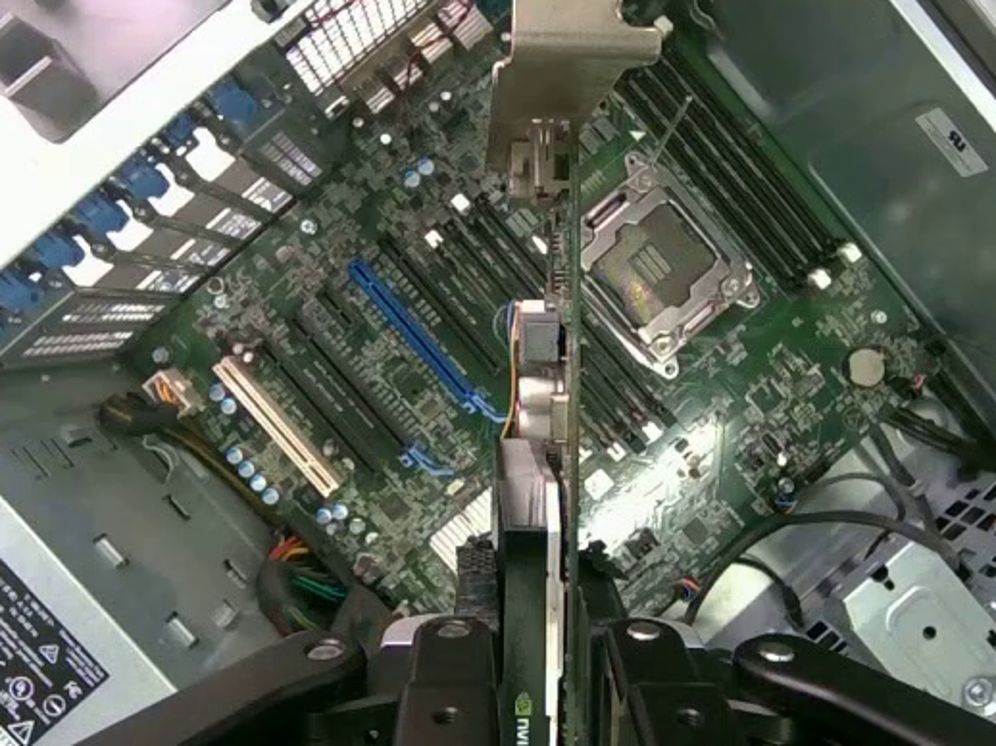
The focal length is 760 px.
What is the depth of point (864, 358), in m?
0.39
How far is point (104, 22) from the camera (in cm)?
39.4
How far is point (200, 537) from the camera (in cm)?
32.9
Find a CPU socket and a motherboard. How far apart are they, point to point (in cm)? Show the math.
CPU socket: at (664, 272), depth ≈ 38.9 cm
Motherboard: at (339, 358), depth ≈ 38.7 cm
Gap in the image plane ≈ 17.2 cm
Depth gap = 38.9 - 38.7 = 0.2 cm
Total distance = √(gap in the image plane² + depth gap²) = √(17.2² + 0.2²) = 17.2 cm
